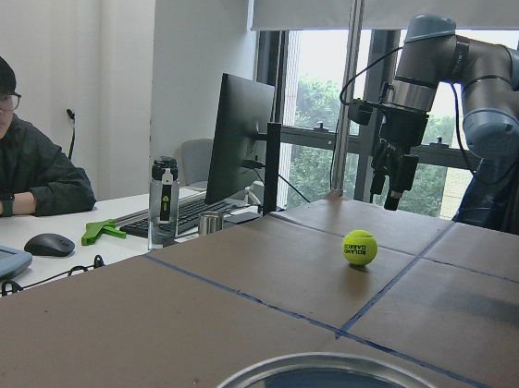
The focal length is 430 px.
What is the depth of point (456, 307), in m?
0.689
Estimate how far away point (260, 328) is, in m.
0.566
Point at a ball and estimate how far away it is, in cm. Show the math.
Pixel: (358, 245)
Edges: (359, 230), (359, 265)
Apparent size = 265 - 230 = 35 px
Real size ≈ 6.6 cm
Distance from the camera = focal length × real size / apparent size = 430 × 6.6 / 35 = 81.1 cm
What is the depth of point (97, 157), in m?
2.504
